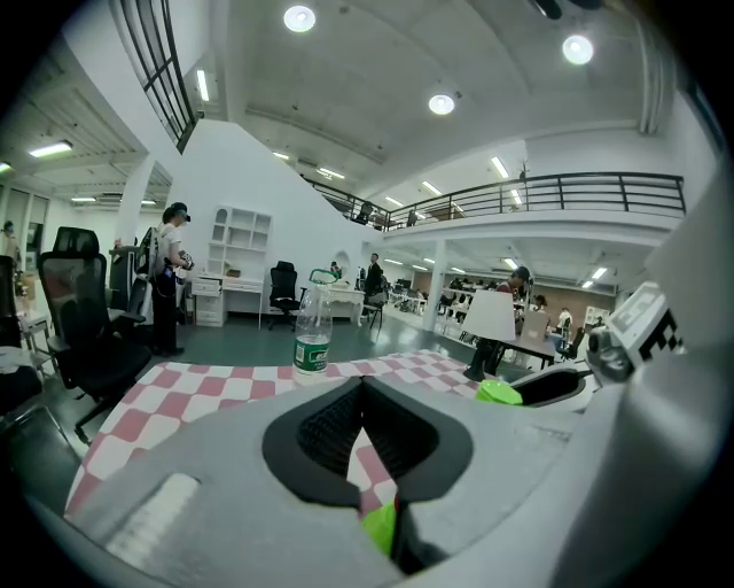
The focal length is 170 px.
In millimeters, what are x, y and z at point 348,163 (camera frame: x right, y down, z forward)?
(-531, -5299, 6280)

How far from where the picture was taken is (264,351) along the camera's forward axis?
6.296 feet

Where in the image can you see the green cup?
(499, 392)

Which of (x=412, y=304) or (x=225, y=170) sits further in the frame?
(x=412, y=304)

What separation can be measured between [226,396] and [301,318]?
0.904 ft

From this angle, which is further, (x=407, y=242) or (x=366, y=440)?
(x=407, y=242)

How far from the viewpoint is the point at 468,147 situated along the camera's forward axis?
3311 millimetres

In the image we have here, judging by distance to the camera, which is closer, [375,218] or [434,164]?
[434,164]

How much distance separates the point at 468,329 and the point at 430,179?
7.20 m

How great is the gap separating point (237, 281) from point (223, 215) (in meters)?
1.17

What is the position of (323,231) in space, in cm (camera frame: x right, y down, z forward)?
(-75.0, -121.2, 339.1)

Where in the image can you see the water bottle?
[311,334]

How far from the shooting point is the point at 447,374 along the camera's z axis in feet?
2.06

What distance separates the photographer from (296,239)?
3.10m

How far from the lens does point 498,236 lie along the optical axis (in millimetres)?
2848

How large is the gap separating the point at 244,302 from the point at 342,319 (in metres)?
2.10

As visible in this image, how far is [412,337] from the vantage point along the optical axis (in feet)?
11.95

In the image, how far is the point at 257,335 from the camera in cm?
230.8

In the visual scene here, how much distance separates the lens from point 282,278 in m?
2.95
